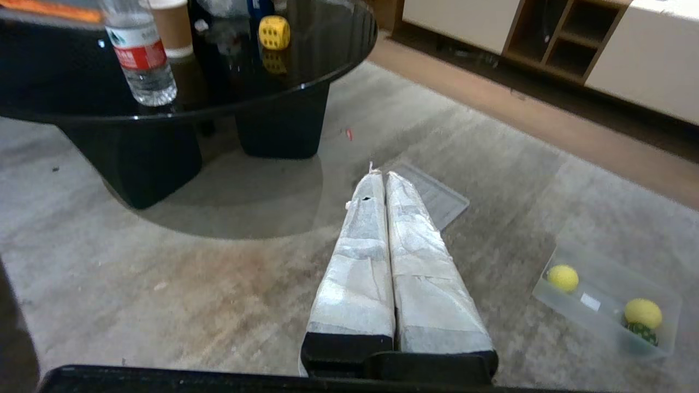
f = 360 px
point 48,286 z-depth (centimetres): 81.6
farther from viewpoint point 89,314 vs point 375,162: point 375,162
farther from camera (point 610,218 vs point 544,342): point 610,218
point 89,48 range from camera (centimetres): 71.1
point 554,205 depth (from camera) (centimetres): 111.2
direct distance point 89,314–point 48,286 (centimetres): 14.3
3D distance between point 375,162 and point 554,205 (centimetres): 58.1
